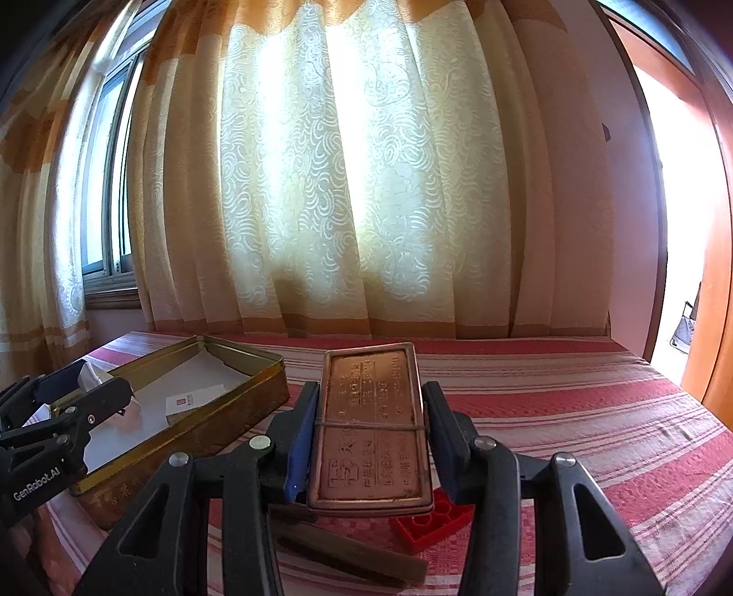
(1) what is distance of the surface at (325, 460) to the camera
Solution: Its depth is about 8.9 cm.
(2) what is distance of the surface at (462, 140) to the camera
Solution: Its depth is about 39.4 cm.
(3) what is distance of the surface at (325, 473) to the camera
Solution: Its depth is about 8.5 cm.
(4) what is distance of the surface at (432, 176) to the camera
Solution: Its depth is about 39.6 cm.
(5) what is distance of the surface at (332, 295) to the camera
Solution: Its depth is about 48.3 cm.
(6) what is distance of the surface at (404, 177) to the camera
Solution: Its depth is about 40.3 cm.
